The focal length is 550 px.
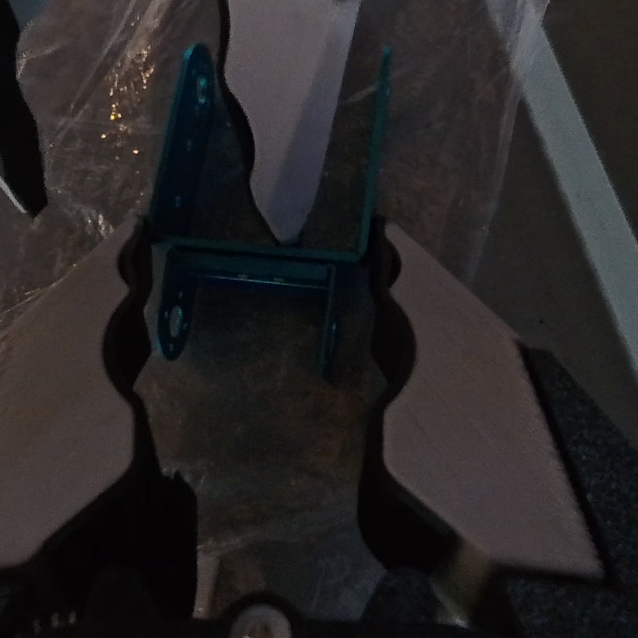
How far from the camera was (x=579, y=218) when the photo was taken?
15.3 centimetres

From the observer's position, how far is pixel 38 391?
81 mm

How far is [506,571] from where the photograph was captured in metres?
0.07

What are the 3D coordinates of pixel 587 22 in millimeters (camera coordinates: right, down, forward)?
(77, -88, 165)

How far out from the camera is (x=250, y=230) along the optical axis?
6.28 inches

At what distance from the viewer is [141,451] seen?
0.241 ft

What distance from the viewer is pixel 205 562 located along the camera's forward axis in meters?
0.14

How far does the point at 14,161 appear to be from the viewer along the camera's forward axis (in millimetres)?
121

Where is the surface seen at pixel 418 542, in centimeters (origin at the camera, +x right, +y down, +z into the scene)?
(1.2, 2.8, 7.4)

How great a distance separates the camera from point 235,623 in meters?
0.06

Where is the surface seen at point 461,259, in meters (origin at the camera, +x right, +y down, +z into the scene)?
(0.037, -0.017, 0.153)

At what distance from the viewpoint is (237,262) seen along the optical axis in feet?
0.44
